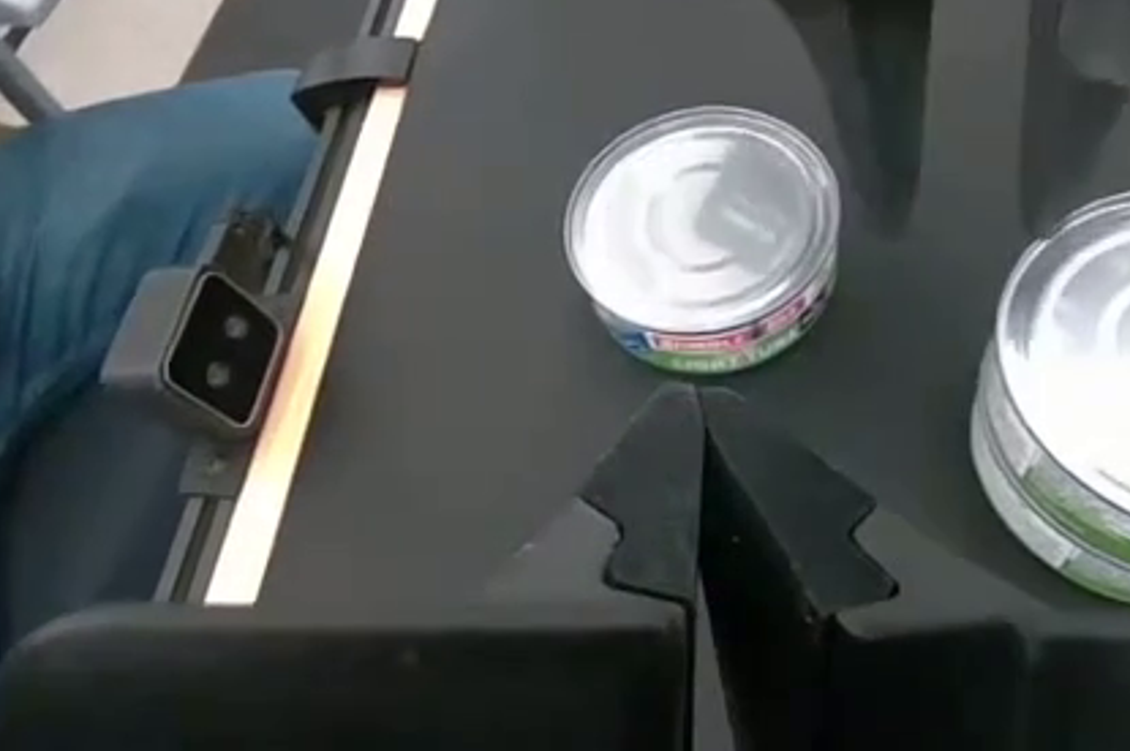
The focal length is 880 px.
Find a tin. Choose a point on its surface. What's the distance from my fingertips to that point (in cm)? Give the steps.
Where the fingertips would meet: pixel (705, 420), depth ~ 10.9 cm
Tin: pixel (703, 205), depth ~ 27.9 cm
Ahead = object depth - fingertip depth = 27.9 - 10.9 = 17.0 cm
Right of the fingertips ~ 1.6 cm
Down from the fingertips ~ -3.9 cm
Total distance = sqrt(ahead**2 + right**2 + down**2) = sqrt(17.0**2 + 1.6**2 + (-3.9)**2) = 17.5 cm
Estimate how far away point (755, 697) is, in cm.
7.7
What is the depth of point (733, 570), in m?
0.08
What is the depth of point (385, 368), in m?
0.31
